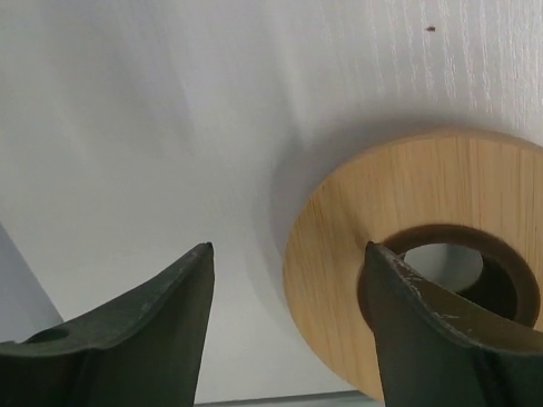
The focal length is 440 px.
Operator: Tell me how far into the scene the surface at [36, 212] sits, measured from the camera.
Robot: About 0.197 m
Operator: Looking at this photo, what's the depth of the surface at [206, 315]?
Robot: About 0.137 m
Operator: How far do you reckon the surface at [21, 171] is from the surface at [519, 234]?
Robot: About 0.194 m
